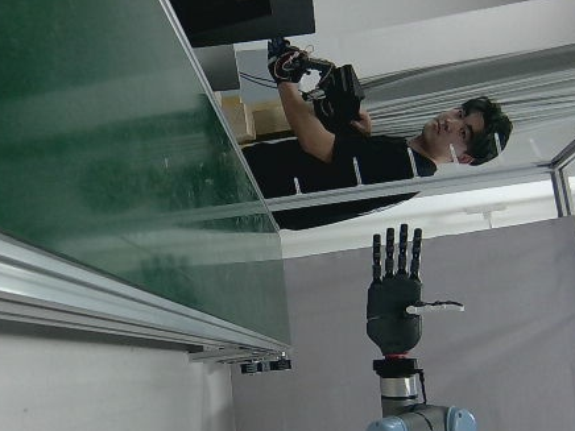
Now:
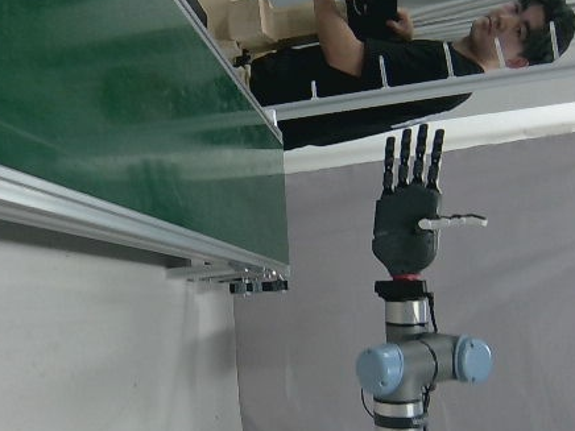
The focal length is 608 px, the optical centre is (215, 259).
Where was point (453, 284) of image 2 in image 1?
[429, 358]
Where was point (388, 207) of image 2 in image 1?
[378, 295]
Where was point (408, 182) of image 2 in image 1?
[394, 273]
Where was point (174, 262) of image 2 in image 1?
[197, 349]
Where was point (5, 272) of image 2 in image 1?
[99, 370]
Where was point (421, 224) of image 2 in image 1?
[408, 310]
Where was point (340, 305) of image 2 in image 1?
[330, 378]
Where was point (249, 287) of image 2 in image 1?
[259, 368]
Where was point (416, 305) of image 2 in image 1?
[407, 380]
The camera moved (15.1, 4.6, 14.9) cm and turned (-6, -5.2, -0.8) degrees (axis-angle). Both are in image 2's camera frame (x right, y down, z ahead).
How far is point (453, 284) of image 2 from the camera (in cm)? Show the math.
In image 1: (429, 358)
Lens distortion: small
Corrected for the turn = (429, 358) rotated by (6, 5.2, 0.8) degrees = (489, 299)
Disparity in x = 489 - 453 = 36 px
Pixels from centre = 489 - 215 = 274 px
Depth = (focal length * move right - pixels from centre * move ahead) / disparity = (608 * 15.1 - 274 * 14.9) / 36 = (9180.8 - 4082.6) / 36 = 5098.2 / 36 = 141.6 cm
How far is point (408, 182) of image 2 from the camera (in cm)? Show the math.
In image 1: (394, 273)
Lens distortion: small
Corrected for the turn = (394, 273) rotated by (6, 5.2, 0.8) degrees = (457, 212)
Disparity in x = 457 - 408 = 49 px
Pixels from centre = 457 - 215 = 242 px
Depth = (focal length * move right - pixels from centre * move ahead) / disparity = (608 * 15.1 - 242 * 14.9) / 49 = (9180.8 - 3605.8) / 49 = 5575 / 49 = 113.8 cm
